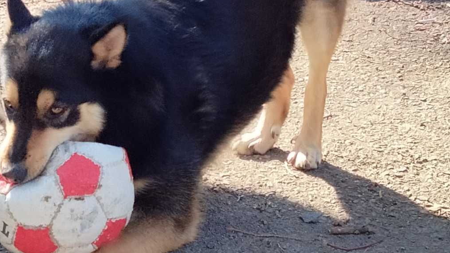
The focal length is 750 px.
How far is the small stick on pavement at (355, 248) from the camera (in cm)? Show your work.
Endpoints: (325, 244), (383, 241)
Physical size ≈ 26.2 cm
Size in pixels = √((383 - 325)² + (244 - 241)²) = 58 px
Depth = focal length · physical size / size in pixels = 750 · 26.2 / 58 = 338.8 cm
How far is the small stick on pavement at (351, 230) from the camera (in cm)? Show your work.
Endpoints: (328, 231), (373, 231)
Physical size ≈ 21.0 cm
Size in pixels = 373 - 328 = 45 px
Depth = focal length · physical size / size in pixels = 750 · 21.0 / 45 = 350.0 cm
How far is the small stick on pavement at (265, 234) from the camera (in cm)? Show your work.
Endpoints: (228, 229), (301, 241)
Physical size ≈ 34.8 cm
Size in pixels = √((301 - 228)² + (241 - 229)²) = 74 px
Depth = focal length · physical size / size in pixels = 750 · 34.8 / 74 = 352.7 cm
